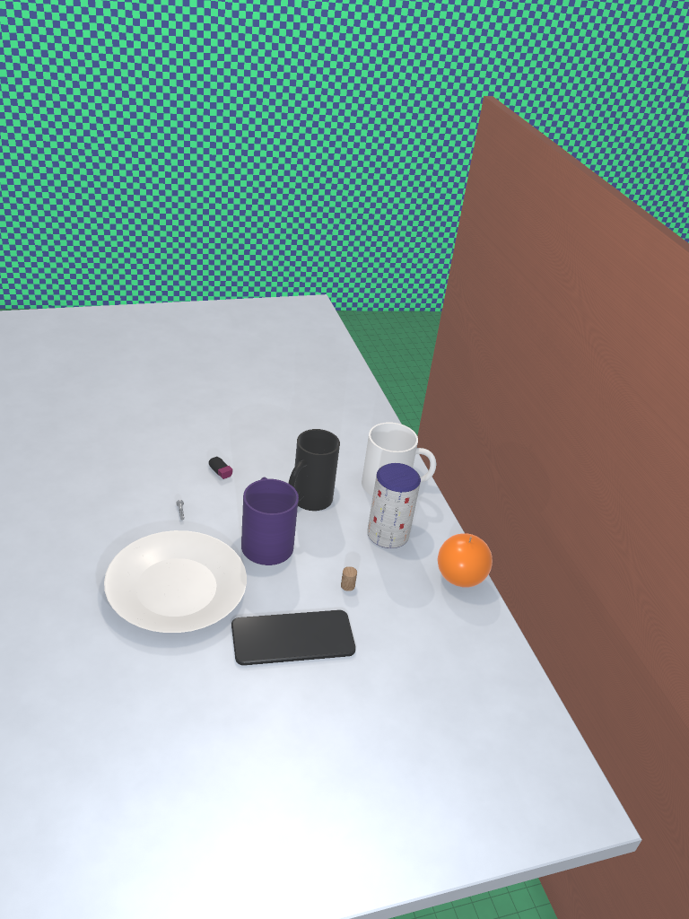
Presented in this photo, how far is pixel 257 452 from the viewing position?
1494mm

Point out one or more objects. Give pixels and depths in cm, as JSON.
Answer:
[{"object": "phone", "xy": [292, 637], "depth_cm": 117.5}, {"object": "mug", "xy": [315, 468], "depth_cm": 133.9}]

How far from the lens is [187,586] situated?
123.3 centimetres

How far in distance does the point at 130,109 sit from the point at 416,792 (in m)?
2.85

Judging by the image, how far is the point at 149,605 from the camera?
47.20 inches

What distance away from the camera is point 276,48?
10.285ft

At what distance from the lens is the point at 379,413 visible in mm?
1624

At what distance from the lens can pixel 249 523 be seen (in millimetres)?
1250

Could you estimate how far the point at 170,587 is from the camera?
1.23 metres

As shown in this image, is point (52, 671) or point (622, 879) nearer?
point (52, 671)

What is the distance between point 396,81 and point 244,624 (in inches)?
105.61

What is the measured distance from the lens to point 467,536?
1.28 metres

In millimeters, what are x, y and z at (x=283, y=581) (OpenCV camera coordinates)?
(-89, 176, 1266)

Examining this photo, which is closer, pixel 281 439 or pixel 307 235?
pixel 281 439

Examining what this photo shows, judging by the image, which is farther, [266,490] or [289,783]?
[266,490]

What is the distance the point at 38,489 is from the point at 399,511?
565 mm

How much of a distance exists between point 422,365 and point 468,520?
5.163 feet

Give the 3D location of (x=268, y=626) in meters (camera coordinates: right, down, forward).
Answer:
(-0.103, 0.227, 1.186)
